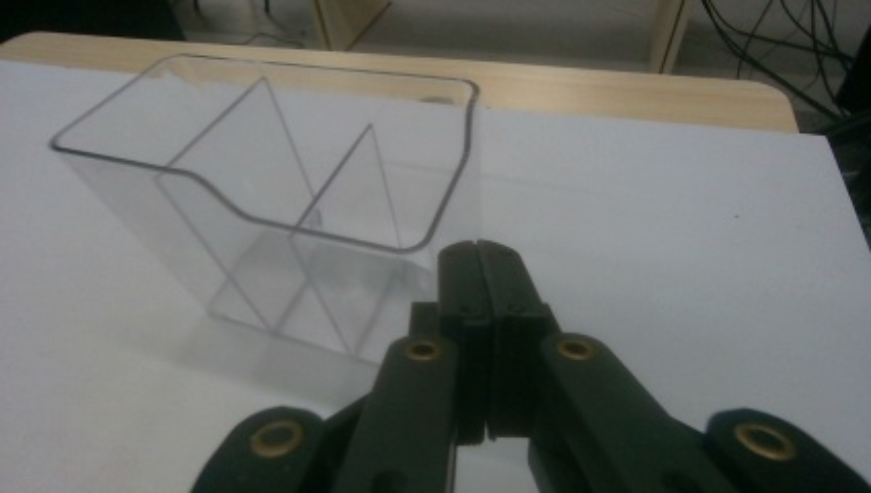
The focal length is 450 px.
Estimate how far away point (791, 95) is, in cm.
133.8
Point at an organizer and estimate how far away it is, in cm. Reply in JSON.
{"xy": [286, 173], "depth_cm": 20.3}
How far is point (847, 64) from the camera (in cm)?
139.4
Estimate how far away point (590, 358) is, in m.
0.067
